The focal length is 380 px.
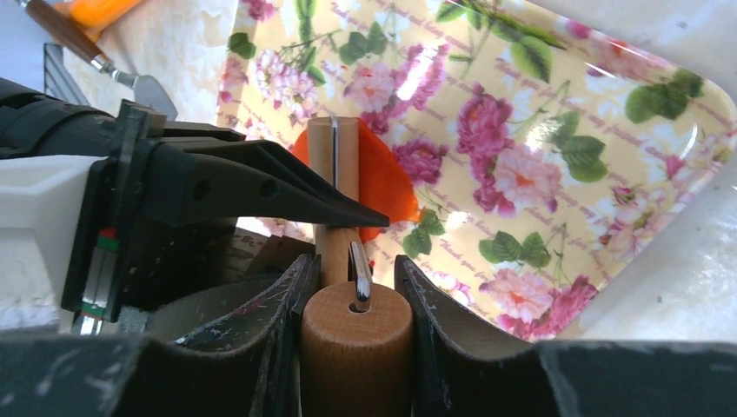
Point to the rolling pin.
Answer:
(356, 339)

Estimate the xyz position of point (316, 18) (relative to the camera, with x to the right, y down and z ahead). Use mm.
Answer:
(-35, -129, 250)

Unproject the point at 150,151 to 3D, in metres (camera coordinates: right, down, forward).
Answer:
(-0.063, -0.017, 0.108)

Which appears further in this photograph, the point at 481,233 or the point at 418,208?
the point at 418,208

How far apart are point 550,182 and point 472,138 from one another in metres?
0.046

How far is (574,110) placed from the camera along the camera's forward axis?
17.3cm

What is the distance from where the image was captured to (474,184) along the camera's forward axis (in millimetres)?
208

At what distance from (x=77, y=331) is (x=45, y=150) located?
0.065 metres

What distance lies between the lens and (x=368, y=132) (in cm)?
23.7

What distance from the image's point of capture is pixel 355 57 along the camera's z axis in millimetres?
238

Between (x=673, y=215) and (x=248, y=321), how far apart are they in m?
0.179

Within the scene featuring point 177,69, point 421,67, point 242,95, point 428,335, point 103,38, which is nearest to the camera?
point 428,335

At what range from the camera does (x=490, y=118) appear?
0.196m

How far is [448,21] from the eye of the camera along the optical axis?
0.198 m

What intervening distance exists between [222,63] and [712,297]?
362mm

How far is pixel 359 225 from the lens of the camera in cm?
18.8

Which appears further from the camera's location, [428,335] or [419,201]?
[419,201]

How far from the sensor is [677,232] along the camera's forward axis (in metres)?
0.161
